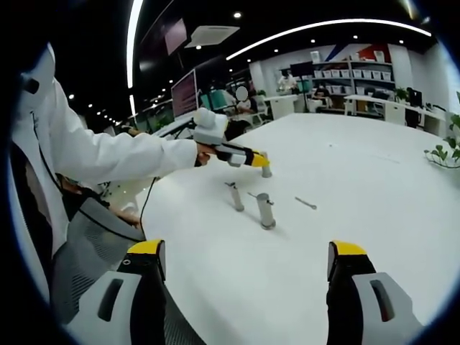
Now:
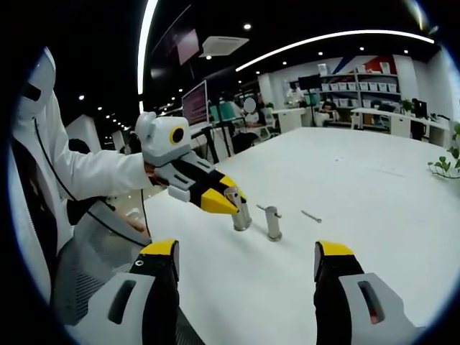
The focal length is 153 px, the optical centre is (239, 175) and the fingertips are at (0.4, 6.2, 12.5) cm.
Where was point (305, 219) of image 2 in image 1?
[299, 206]
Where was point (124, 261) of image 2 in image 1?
[119, 257]
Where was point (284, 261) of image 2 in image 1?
[278, 251]
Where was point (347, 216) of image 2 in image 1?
[344, 203]
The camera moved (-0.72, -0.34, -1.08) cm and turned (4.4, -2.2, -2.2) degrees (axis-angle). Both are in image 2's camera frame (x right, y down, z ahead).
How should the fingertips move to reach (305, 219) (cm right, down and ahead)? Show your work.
Same point in image 1: (299, 206)
Lens distortion: small
Without the rotation = (299, 206) rotated by (-4.4, 2.2, 2.2) degrees = (306, 222)
Shift in y = 222 - 219 = 3 px, too small to triangulate
Depth by eye ~ 27.1 cm
Right of the camera ~ 12.8 cm
Down from the camera ~ 8.5 cm
From the fingertips = (right, down, depth) - fingertips = (12.8, 8.5, 27.1) - (0.4, 6.2, 12.5) = (12.4, 2.3, 14.6) cm
Between the fingers? no
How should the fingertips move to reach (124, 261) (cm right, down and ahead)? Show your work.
Same point in image 1: (119, 257)
Lens distortion: too large to triangulate
Depth by eye ~ 19.1 cm
Right of the camera ~ -21.5 cm
Down from the camera ~ 16.0 cm
From the fingertips = (right, down, depth) - fingertips = (-21.5, 16.0, 19.1) - (0.4, 6.2, 12.5) = (-21.9, 9.8, 6.6) cm
Between the fingers? no
